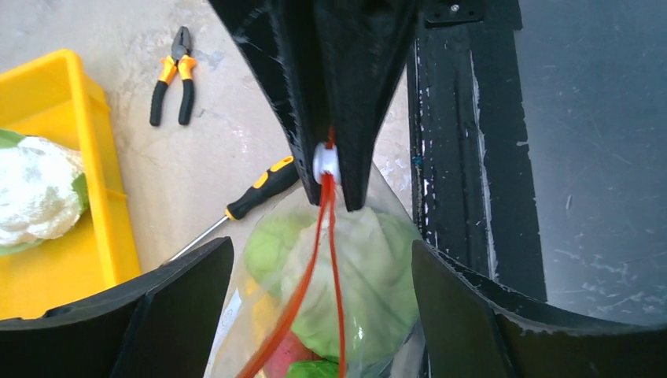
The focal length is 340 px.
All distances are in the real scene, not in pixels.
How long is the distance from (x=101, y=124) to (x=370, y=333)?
40.8cm

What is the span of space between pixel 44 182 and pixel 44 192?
0.035 feet

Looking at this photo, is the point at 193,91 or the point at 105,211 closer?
the point at 105,211

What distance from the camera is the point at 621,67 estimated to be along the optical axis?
14.64 inches

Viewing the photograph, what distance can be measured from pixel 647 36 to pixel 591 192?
201 mm

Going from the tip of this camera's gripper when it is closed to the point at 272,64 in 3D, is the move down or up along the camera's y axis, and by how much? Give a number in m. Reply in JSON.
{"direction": "up", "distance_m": 0.060}

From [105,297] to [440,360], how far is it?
0.097 m

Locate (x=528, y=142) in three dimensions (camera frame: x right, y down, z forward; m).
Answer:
(0.203, -0.052, 0.360)

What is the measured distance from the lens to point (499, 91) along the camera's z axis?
1.244 ft

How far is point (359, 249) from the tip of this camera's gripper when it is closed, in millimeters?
45

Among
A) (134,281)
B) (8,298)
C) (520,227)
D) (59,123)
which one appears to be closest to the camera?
(134,281)

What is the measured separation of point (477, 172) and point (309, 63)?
30.0 cm

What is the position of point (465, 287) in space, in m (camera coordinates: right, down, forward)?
(0.034, 0.026, 0.090)

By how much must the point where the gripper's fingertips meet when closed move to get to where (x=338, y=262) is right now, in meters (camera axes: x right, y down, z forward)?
(0.008, 0.015, 0.036)

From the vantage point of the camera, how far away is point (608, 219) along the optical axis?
331 millimetres

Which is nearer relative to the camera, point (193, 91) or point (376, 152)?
point (376, 152)

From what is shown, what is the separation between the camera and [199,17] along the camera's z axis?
1.526 ft

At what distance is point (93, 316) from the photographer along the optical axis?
6.5 centimetres

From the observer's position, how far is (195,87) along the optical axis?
434 mm

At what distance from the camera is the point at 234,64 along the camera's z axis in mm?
437

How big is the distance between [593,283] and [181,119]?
0.478 m

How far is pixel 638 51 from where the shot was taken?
37.5cm

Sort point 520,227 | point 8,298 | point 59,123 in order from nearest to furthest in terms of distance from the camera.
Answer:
point 520,227, point 8,298, point 59,123

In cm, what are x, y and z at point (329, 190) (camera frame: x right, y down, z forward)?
(-0.3, 0.0, 12.5)

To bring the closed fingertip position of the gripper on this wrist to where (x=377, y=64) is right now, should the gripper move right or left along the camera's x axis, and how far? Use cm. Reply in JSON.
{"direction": "right", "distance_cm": 1.8}

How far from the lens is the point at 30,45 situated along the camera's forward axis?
0.486 metres

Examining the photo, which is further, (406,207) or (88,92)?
(88,92)
